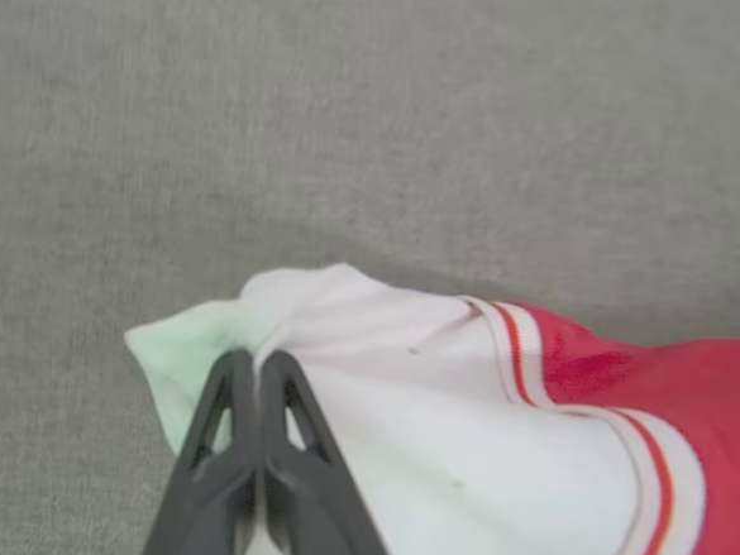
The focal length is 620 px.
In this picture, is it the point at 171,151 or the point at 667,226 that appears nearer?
the point at 171,151

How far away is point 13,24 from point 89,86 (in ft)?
0.11

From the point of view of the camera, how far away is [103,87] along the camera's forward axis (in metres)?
0.21

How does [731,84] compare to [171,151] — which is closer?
[171,151]

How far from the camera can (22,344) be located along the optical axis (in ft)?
0.61

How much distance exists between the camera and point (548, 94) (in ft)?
0.85

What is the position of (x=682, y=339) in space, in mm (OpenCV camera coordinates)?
(113, 23, 249)

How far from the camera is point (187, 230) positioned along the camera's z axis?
8.35 inches

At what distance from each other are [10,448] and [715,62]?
31.7 centimetres

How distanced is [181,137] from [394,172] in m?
0.08

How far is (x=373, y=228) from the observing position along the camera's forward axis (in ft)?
0.75

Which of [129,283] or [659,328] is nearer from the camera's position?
[129,283]

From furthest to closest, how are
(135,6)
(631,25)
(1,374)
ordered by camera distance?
1. (631,25)
2. (135,6)
3. (1,374)

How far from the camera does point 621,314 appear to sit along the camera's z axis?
9.63 inches

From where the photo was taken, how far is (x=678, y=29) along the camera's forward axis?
29.0 cm

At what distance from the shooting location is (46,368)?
0.620ft

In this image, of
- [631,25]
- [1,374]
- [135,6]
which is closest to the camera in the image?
[1,374]

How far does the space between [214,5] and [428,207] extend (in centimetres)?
11.3

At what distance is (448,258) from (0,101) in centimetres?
16.7

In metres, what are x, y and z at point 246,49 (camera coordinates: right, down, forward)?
(-0.047, -0.087, 0.233)

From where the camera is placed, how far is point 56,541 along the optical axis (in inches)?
7.18

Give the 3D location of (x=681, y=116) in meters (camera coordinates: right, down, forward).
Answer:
(0.125, -0.065, 0.275)

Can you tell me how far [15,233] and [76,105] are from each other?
51mm
